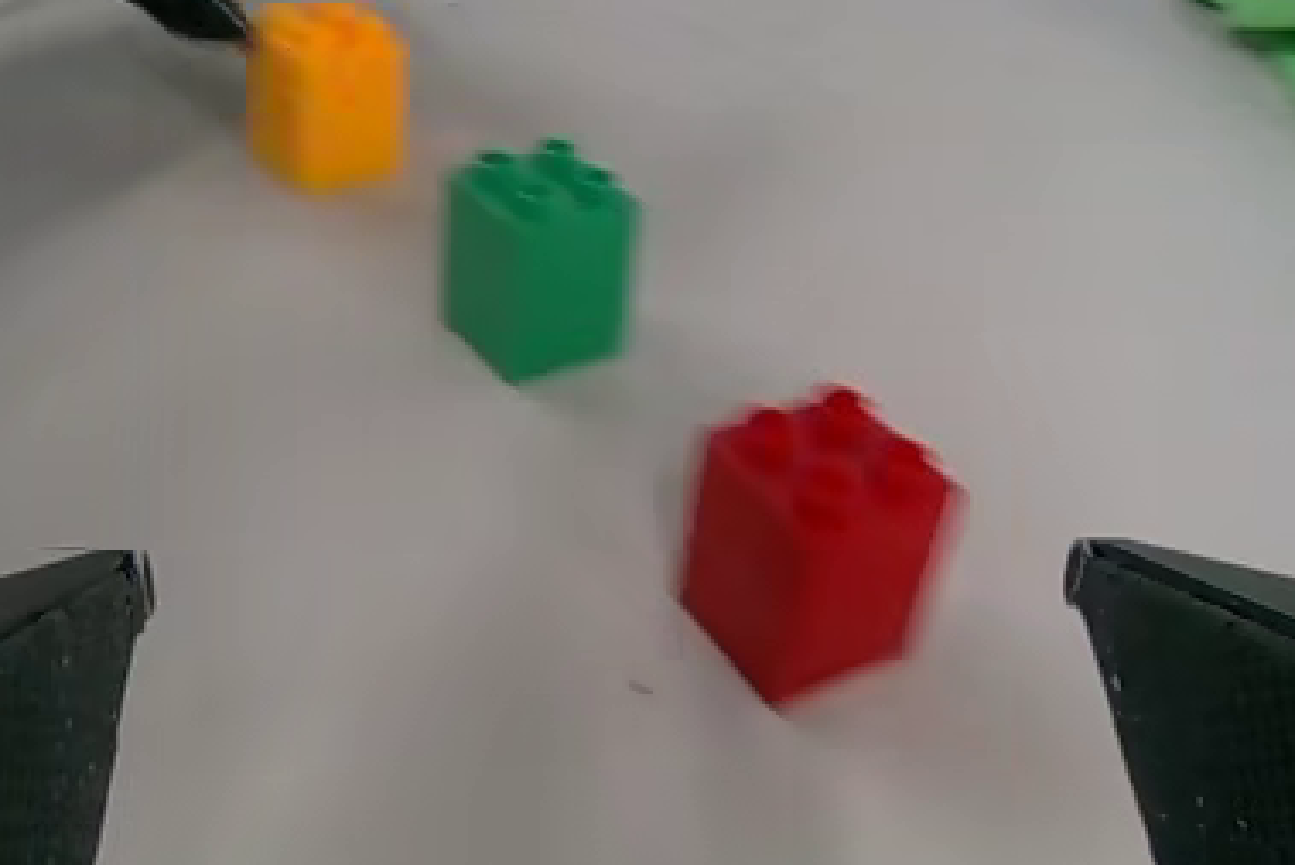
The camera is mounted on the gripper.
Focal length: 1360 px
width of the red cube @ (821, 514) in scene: 1.6 inches.
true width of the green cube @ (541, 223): 1.7 inches.
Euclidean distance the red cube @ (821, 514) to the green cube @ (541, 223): 4.0 inches.
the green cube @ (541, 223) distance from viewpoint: 11.3 inches.
